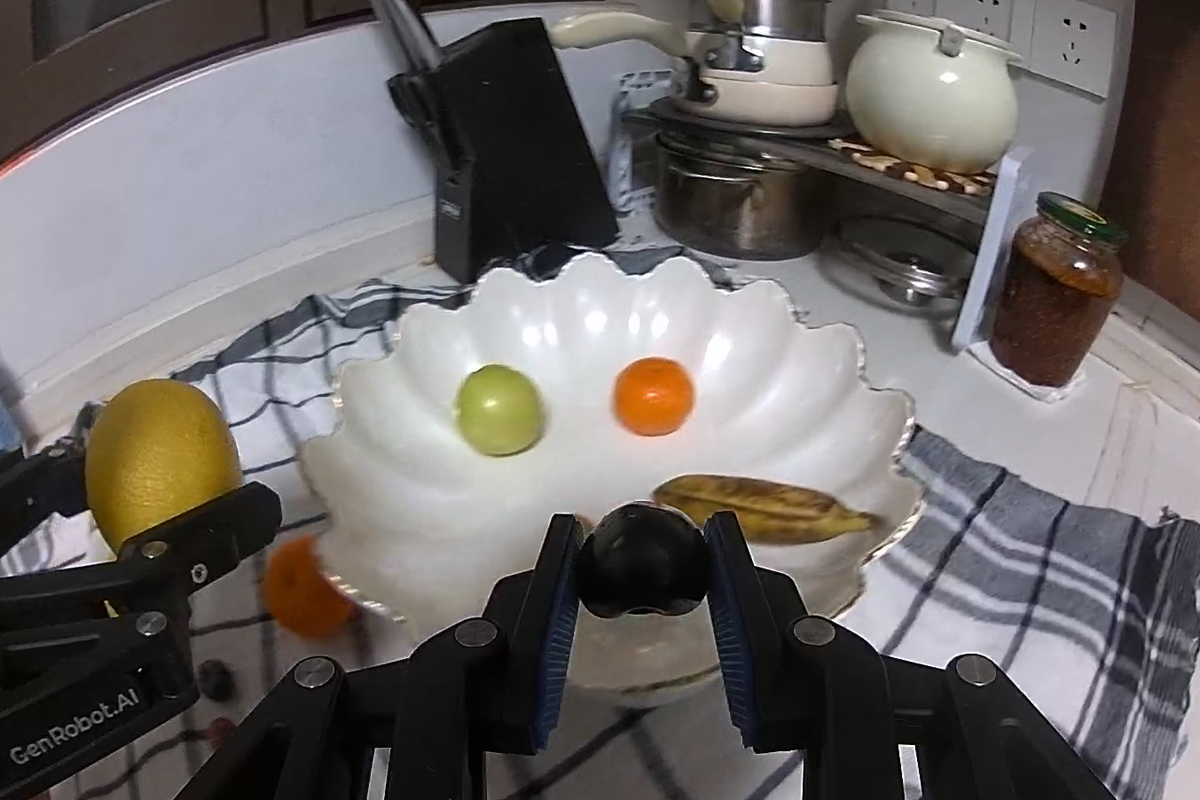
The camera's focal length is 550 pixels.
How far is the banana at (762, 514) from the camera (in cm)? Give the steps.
Actual size ≈ 2.7 cm
Opposite edges: (758, 542), (768, 482)
Size in the image = √((768 - 758)² + (542 - 482)²) = 61 px
Depth = focal length × actual size / size in the image = 550 × 2.7 / 61 = 24.3 cm
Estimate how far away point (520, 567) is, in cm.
24.1
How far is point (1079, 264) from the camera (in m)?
0.302
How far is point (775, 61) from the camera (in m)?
0.423
